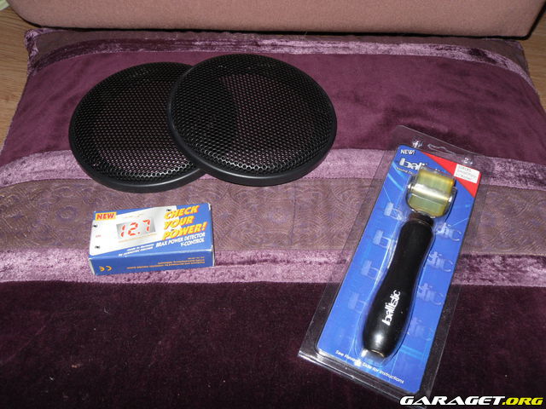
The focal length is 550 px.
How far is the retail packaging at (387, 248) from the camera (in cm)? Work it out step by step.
Edge pixels: (460, 148), (359, 382)
Actual size parallel to the image plane: about 21.6 cm
Size in the image = sqrt((460 - 359)^2 + (382 - 148)^2) = 255 px
Distance = focal length * actual size / size in the image = 550 * 21.6 / 255 = 46.6 cm
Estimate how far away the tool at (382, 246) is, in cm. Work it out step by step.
Edge pixels: (462, 148), (360, 383)
Actual size parallel to the image plane: about 21.7 cm
Size in the image = sqrt((462 - 360)^2 + (383 - 148)^2) = 256 px
Distance = focal length * actual size / size in the image = 550 * 21.7 / 256 = 46.6 cm
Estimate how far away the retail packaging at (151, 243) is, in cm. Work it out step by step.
Edge pixels: (88, 244), (213, 234)
Actual size parallel to the image plane: about 10.3 cm
Size in the image = sqrt((213 - 88)^2 + (244 - 234)^2) = 125 px
Distance = focal length * actual size / size in the image = 550 * 10.3 / 125 = 45.3 cm
